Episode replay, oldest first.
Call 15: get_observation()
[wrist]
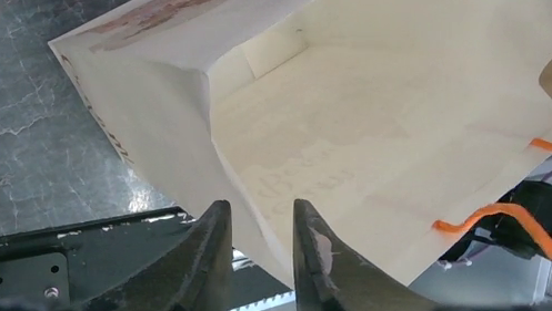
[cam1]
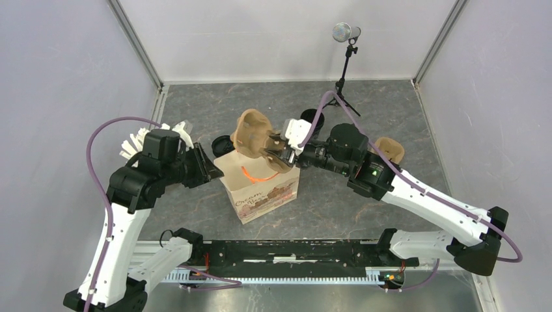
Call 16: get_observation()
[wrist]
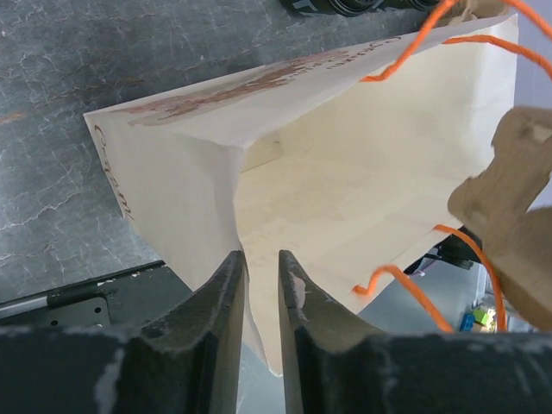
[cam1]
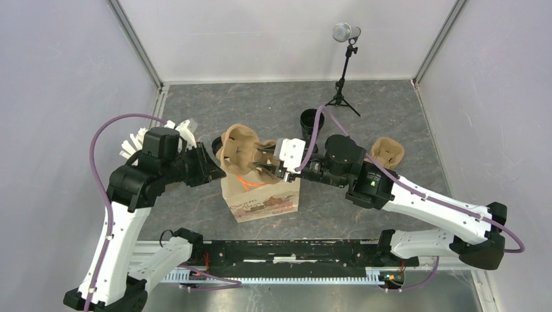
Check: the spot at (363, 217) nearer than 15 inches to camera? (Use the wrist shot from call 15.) Yes
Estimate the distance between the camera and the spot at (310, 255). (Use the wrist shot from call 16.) Roughly 9.4 inches
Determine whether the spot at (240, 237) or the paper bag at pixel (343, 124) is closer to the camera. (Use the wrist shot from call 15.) The spot at (240, 237)
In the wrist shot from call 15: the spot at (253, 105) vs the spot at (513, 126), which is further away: The spot at (253, 105)
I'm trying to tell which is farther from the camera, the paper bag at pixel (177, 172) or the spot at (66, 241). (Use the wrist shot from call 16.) The spot at (66, 241)
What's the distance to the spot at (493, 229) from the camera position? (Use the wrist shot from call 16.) Roughly 6.4 inches
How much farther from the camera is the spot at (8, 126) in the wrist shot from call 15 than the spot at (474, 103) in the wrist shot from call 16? 3.4 inches
